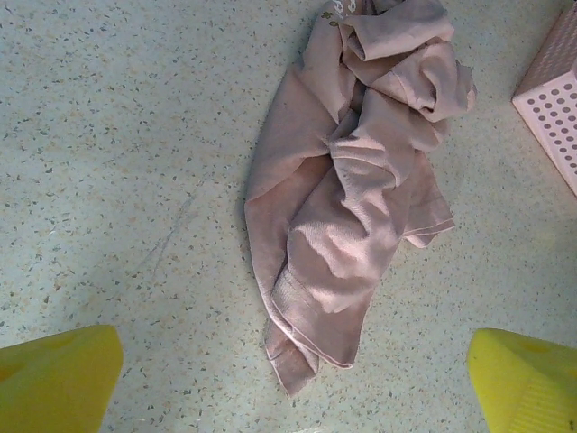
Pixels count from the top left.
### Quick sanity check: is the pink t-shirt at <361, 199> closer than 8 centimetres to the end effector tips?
no

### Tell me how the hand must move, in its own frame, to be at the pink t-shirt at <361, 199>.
5.0 centimetres right, 3.7 centimetres down and 17.5 centimetres forward

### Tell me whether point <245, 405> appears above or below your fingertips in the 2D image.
below

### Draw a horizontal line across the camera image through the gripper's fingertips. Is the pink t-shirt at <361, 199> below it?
no

